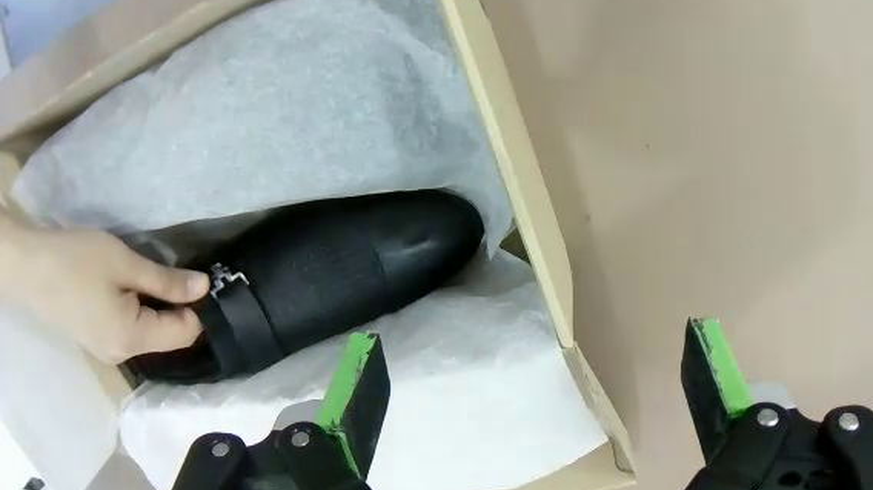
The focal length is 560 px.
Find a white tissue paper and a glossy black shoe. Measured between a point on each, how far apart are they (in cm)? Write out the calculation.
White tissue paper: at (486, 415), depth ≈ 27.0 cm
Glossy black shoe: at (326, 266), depth ≈ 27.8 cm
Difference across the image ≈ 11.2 cm
Depth difference = 27.8 - 27.0 = 0.8 cm
Total distance = √(difference across the image² + depth difference²) = √(11.2² + 0.8²) = 11.2 cm
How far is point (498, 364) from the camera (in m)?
0.258
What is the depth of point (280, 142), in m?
0.260
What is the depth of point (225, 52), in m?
0.250
